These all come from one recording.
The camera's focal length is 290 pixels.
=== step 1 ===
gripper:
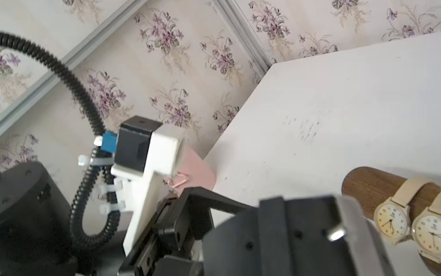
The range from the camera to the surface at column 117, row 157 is 21 cm.
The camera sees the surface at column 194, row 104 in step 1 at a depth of 84 cm.
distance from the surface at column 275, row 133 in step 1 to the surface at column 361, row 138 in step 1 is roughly 20 cm
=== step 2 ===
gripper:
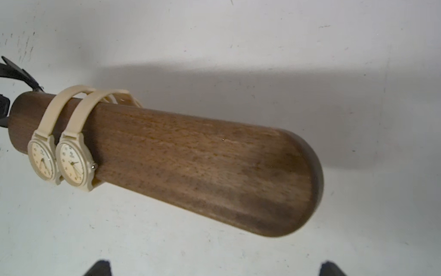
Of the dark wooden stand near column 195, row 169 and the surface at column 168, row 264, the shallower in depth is the dark wooden stand near column 195, row 169.
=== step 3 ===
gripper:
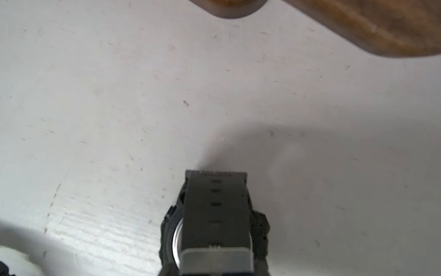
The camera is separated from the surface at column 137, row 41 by 16 cm.
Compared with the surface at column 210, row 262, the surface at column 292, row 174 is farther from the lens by 8 cm.
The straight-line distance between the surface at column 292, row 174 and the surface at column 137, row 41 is 11 cm.
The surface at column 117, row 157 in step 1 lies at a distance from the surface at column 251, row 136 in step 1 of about 52 cm.
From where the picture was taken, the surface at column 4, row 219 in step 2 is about 34 cm away.
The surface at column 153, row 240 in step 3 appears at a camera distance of 16 cm.
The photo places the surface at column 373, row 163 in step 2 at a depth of 20 cm.
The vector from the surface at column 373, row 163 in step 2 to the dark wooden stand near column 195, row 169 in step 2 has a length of 12 cm.
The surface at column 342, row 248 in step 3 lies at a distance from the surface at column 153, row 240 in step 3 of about 10 cm.
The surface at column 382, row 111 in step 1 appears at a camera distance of 51 cm.
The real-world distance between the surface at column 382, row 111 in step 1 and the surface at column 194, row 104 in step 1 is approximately 49 cm.
